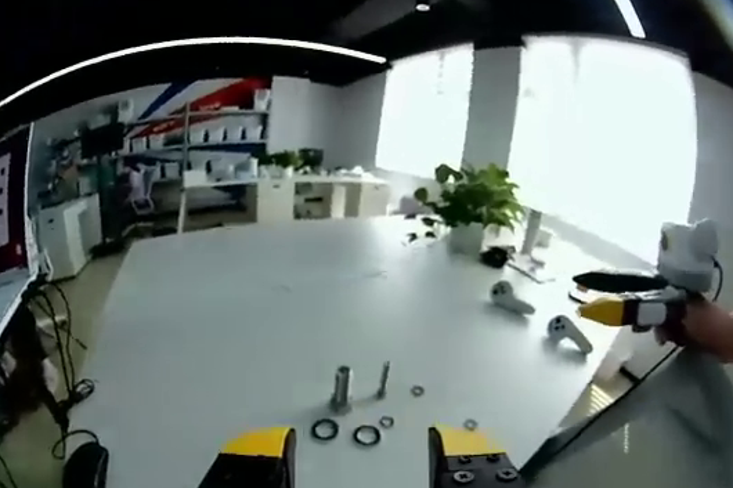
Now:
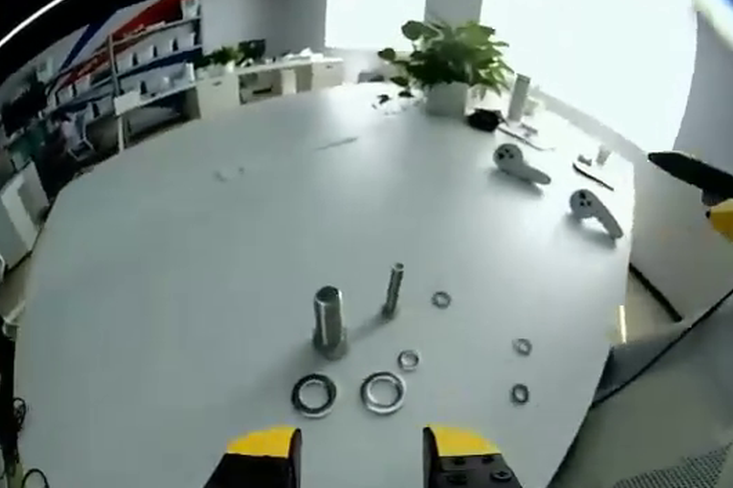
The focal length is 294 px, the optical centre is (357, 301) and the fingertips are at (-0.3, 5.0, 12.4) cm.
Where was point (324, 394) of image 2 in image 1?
[331, 431]
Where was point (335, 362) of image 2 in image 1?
[341, 415]
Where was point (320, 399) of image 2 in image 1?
[328, 433]
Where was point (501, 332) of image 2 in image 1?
[457, 414]
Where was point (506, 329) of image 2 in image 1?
[461, 413]
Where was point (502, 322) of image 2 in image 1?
[459, 408]
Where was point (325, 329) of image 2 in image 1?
[340, 392]
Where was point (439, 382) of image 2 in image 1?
[405, 437]
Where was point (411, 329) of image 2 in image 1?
[392, 405]
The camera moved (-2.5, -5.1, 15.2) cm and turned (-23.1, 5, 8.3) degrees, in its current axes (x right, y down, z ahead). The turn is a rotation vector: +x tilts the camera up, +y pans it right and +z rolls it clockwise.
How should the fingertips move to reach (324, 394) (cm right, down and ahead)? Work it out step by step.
In image 1: (331, 431)
Lens distortion: too large to triangulate
Depth ≈ 21.8 cm
Right of the camera ≈ -2.6 cm
Down from the camera ≈ 7.2 cm
Offset = (right, down, depth) − fingertips = (-2.6, 7.2, 21.8) − (-0.3, 5.0, 12.4) = (-2.3, 2.2, 9.4) cm
Between the fingers? no
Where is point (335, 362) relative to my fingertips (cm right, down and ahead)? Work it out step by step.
In image 1: (341, 415)
Lens distortion: too large to triangulate
Depth ≈ 23.7 cm
Right of the camera ≈ -1.9 cm
Down from the camera ≈ 5.0 cm
Offset = (right, down, depth) − fingertips = (-1.9, 5.0, 23.7) − (-0.3, 5.0, 12.4) = (-1.6, 0.0, 11.3) cm
Between the fingers? no
